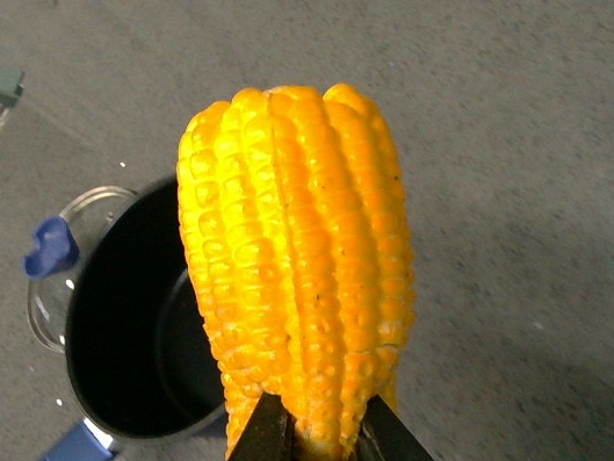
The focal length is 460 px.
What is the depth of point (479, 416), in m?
0.25
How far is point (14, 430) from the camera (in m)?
0.44
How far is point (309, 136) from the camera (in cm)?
8.7
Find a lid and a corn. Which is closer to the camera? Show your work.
Lid: at (65, 238), depth ~ 41.5 cm
Corn: at (295, 232), depth ~ 8.4 cm
Depths: 8.4 < 41.5
Answer: corn
